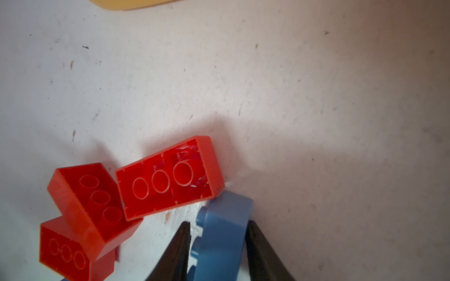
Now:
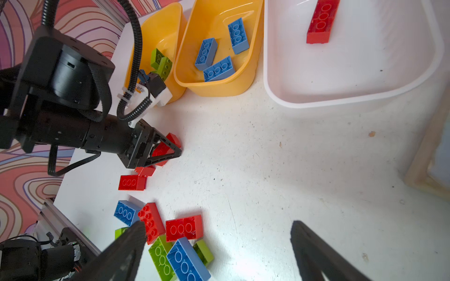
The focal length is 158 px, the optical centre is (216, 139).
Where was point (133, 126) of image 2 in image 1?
out of view
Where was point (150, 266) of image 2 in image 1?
out of view
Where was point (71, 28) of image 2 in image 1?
out of view
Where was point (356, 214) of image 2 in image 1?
out of view
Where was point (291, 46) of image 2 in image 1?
out of view
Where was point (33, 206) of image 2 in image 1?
out of view
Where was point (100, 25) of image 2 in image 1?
out of view
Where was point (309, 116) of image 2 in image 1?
out of view
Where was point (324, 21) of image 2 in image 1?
out of view
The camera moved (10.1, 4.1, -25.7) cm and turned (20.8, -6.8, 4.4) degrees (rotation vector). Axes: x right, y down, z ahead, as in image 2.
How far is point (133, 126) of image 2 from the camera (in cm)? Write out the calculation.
In image 1: out of view, so can't triangulate
Depth ~ 25.6 cm
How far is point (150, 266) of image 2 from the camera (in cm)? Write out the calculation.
In image 1: out of view, so can't triangulate
Depth ~ 29.6 cm
